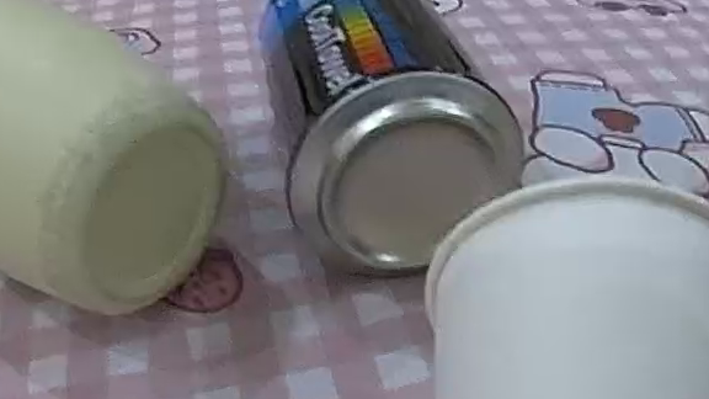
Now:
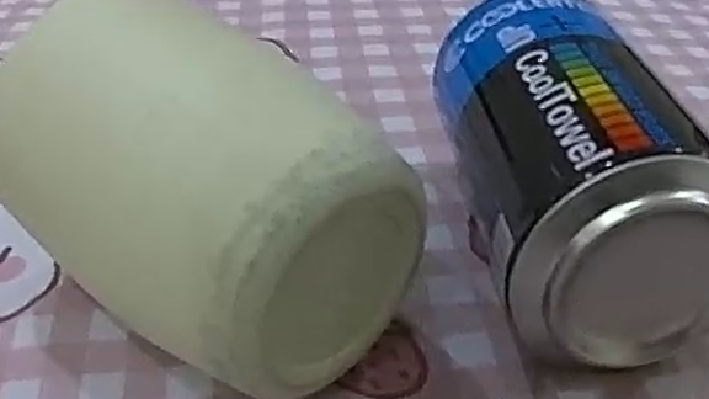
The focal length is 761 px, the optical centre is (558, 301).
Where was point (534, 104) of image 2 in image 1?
[313, 48]
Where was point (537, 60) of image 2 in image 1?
[322, 13]
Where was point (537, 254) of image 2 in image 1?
[305, 170]
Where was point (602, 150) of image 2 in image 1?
[354, 77]
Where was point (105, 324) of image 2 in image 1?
out of view
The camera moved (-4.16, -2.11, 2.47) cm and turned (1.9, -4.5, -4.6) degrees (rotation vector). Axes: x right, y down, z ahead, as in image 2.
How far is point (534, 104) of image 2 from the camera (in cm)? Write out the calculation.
Same point in image 1: (313, 48)
Lens distortion: too large to triangulate
Depth by eye ≈ 18.0 cm
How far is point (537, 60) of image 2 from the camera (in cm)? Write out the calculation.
Same point in image 1: (322, 13)
Lens distortion: too large to triangulate
Depth by eye ≈ 19.0 cm
